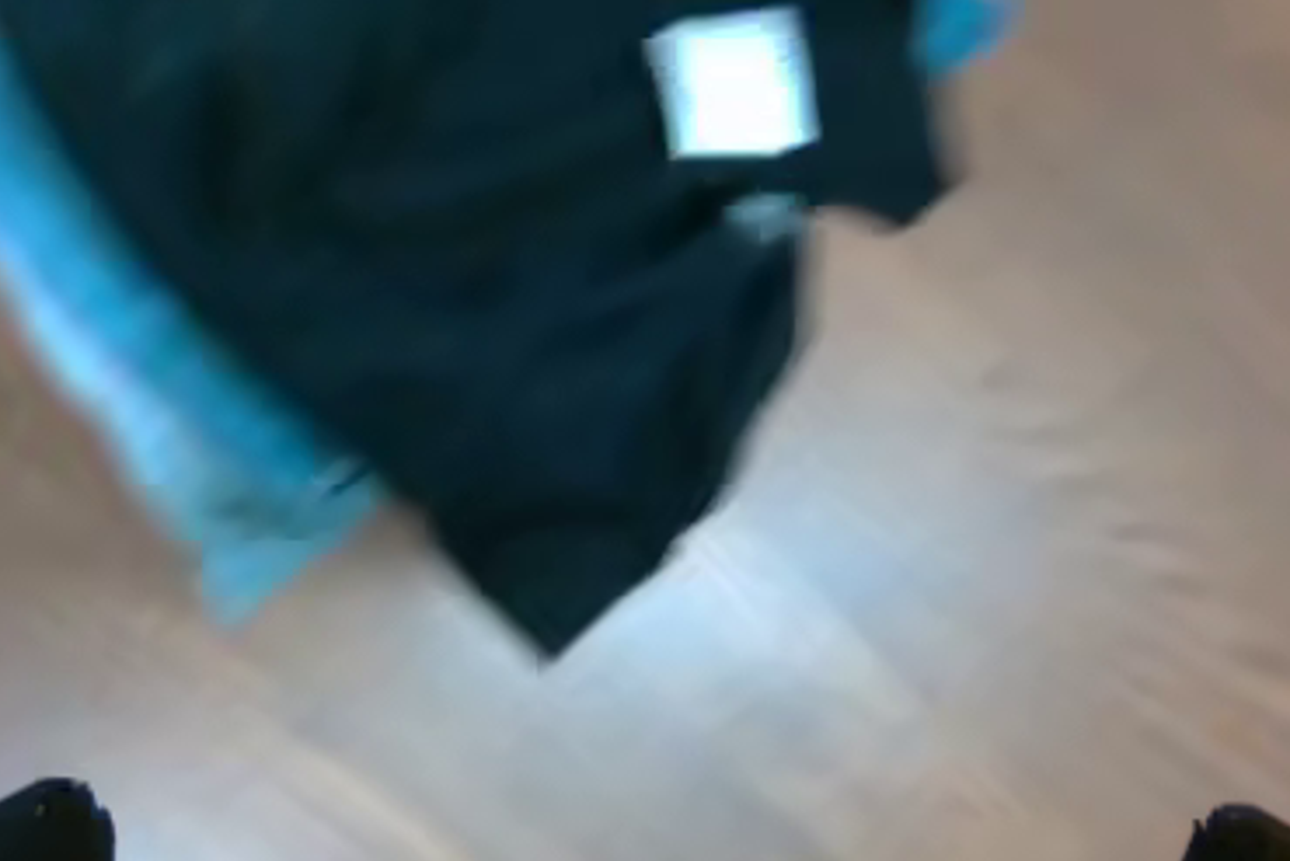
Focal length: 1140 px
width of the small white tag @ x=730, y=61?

~3.1 centimetres

